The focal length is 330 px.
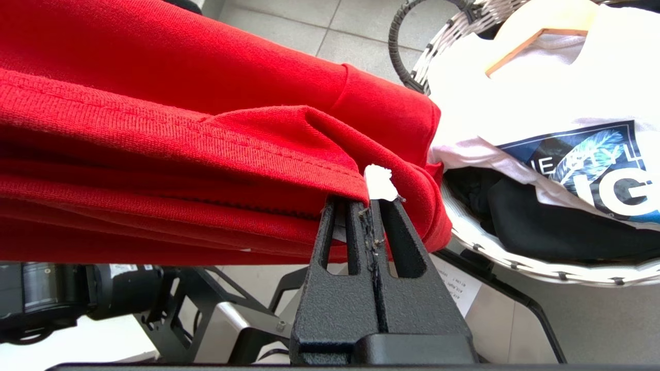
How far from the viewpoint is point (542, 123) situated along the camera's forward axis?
36.5cm

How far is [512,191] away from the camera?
0.41 meters

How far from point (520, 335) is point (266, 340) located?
0.34 m

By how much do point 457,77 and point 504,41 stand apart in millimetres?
66

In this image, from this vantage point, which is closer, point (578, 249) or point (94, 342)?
point (578, 249)

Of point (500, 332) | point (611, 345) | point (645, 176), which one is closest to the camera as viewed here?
point (645, 176)

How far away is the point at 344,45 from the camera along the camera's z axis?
1018 mm

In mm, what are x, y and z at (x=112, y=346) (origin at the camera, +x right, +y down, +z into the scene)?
(-783, 577, 1185)

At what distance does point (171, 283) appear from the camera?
0.51m

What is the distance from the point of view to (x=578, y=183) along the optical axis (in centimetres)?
33.9

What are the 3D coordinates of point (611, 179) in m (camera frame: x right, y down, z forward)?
(0.278, -0.006, 0.327)

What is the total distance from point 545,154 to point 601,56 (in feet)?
0.39

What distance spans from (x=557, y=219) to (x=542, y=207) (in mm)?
20

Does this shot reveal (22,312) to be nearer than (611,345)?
Yes

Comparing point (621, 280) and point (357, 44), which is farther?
point (357, 44)

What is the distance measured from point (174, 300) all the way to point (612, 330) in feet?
2.42

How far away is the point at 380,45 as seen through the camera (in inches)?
36.97

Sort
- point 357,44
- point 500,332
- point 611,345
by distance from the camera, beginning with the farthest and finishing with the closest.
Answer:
point 357,44 → point 611,345 → point 500,332

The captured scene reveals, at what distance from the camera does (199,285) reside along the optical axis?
0.47m

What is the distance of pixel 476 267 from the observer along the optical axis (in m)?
0.51

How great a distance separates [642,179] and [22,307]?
656 mm

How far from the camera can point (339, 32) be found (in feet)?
3.39

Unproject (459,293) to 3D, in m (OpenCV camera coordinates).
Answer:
(0.190, 0.160, 0.491)
